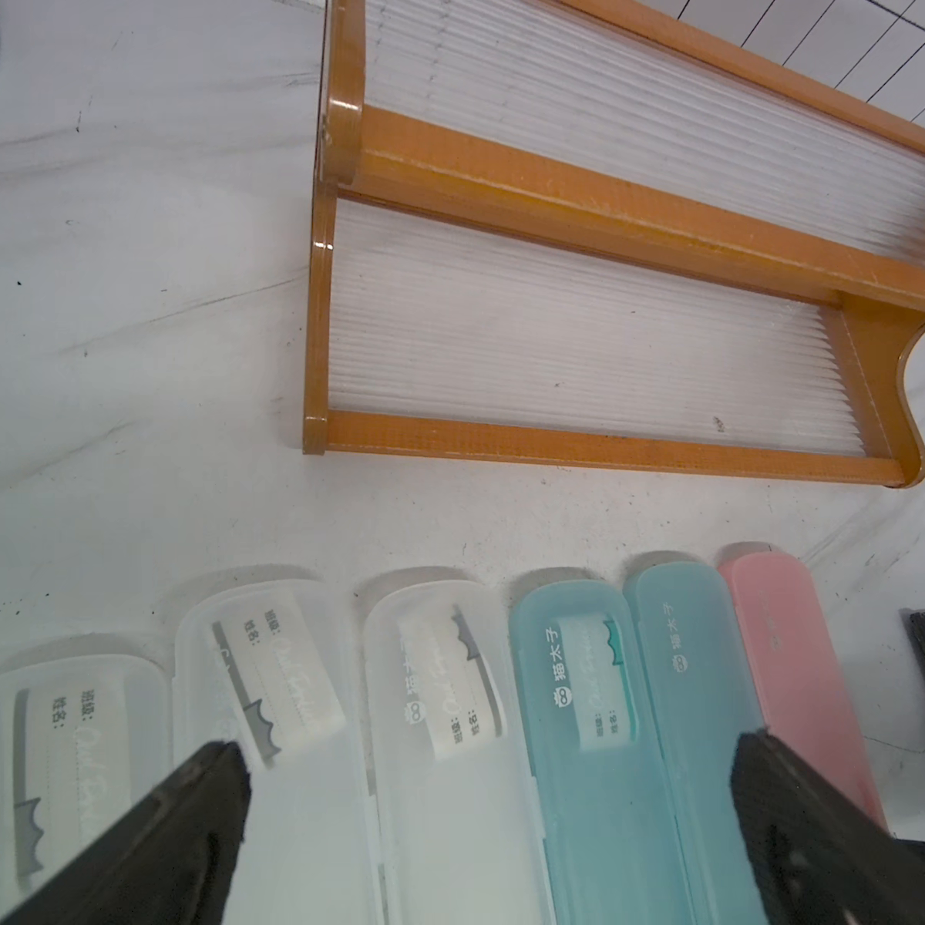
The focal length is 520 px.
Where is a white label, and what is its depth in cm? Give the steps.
Pixel: (446, 679)
Opposite edges: (406, 693), (487, 670)
Apparent size = √((487 − 406)² + (693 − 670)²) = 84 px
Actual size ≈ 4.4 cm
Distance from the camera = focal length × actual size ÷ apparent size = 520 × 4.4 ÷ 84 = 27.2 cm
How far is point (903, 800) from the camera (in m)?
0.360
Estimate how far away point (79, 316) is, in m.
0.266
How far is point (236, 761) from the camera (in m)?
0.090
